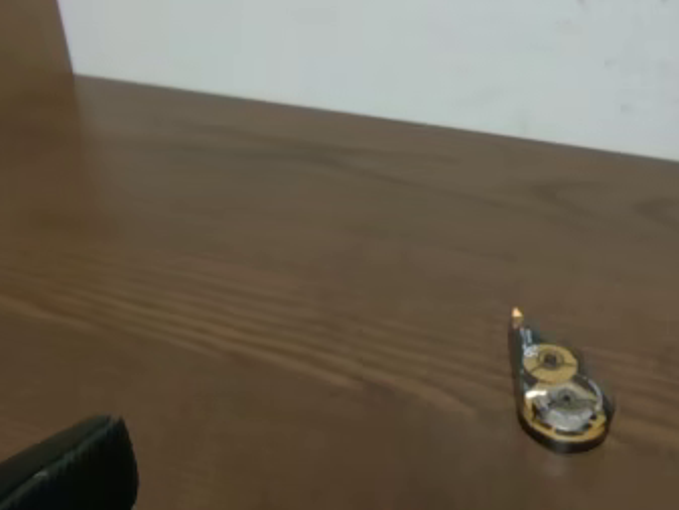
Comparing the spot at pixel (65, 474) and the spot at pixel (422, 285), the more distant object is the spot at pixel (422, 285).
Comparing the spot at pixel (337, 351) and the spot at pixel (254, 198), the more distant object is the spot at pixel (254, 198).
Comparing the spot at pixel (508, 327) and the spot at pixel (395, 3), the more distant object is the spot at pixel (395, 3).
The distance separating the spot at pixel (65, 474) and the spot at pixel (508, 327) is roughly 32.0 cm.
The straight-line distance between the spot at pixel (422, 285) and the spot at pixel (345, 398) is 10.6 cm.
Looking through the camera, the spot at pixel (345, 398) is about 33.8 cm away.
